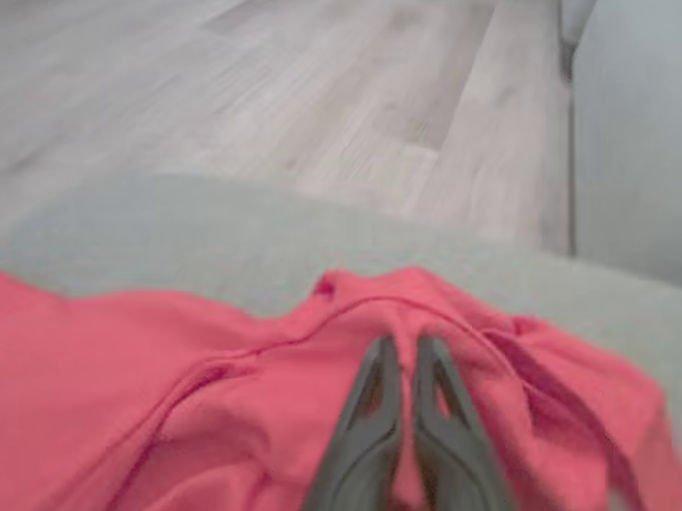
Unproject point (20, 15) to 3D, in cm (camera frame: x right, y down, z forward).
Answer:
(-80.5, -60.4, 143.0)

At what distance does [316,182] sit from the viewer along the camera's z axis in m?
0.987

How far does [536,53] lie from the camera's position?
1.645 m

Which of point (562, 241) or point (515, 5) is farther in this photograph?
point (515, 5)

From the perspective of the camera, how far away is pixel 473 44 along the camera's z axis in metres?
1.632

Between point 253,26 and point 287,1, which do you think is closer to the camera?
point 253,26

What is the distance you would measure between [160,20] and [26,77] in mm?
441

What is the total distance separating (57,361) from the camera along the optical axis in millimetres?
199

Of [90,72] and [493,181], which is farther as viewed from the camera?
[90,72]

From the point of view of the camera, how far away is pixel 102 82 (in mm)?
1195

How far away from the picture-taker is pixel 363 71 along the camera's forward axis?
1382mm

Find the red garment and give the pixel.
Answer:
(53, 456)

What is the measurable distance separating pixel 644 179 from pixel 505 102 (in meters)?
0.852

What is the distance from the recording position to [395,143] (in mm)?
1124

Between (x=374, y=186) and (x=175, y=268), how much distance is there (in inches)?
30.30

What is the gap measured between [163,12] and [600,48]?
1.158 m

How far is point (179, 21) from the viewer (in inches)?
59.10

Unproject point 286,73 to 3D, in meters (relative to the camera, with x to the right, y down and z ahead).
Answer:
(-0.128, -0.442, 1.321)
